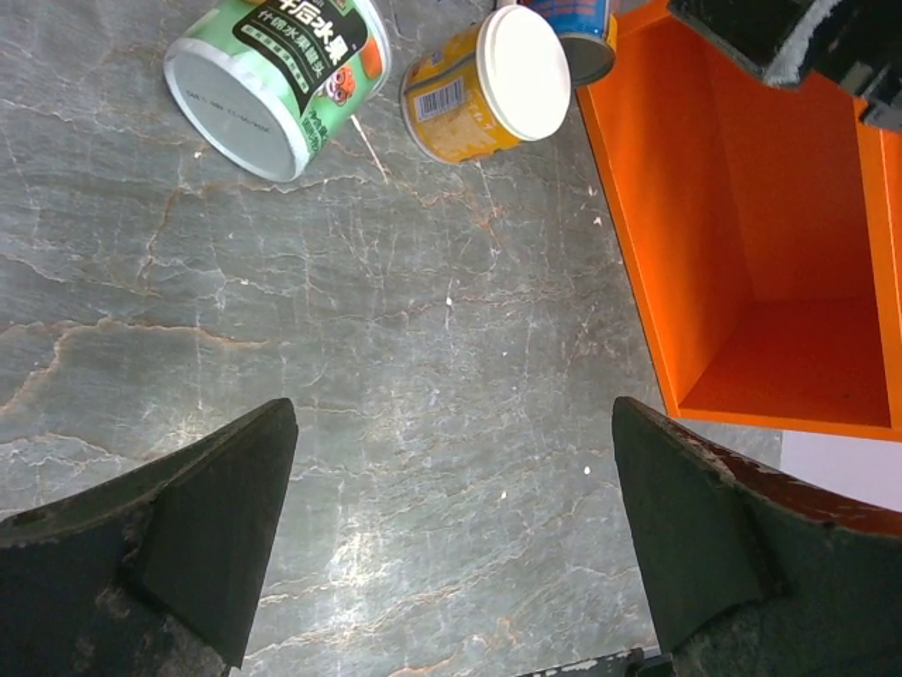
Q1. Destination is the green can at (x=268, y=76). Moving the blue-labelled tin at (x=584, y=24) there: closer to the camera or farther from the camera?
[A] closer
[B] farther
A1. [A]

Q2. Is the yellow white-lidded can at (x=489, y=92) too wide to be grasped by fingers that can open only to 10 centimeters?
[A] Yes
[B] No
A2. [B]

Q3. the move from the blue-labelled tin at (x=584, y=24) to the yellow white-lidded can at (x=489, y=92) in camera left/right, up/down, forward/back?
[A] left 6.2 centimeters; up 7.3 centimeters; back 6.8 centimeters
[B] left 6.2 centimeters; down 7.3 centimeters; back 6.8 centimeters
[C] right 6.2 centimeters; down 7.3 centimeters; back 6.8 centimeters
[D] right 6.2 centimeters; up 7.3 centimeters; back 6.8 centimeters
A3. [B]

Q4. Compared with the blue-labelled tin at (x=584, y=24), which side is the green can at (x=268, y=76) on in the image, left or right?
[A] right
[B] left
A4. [B]

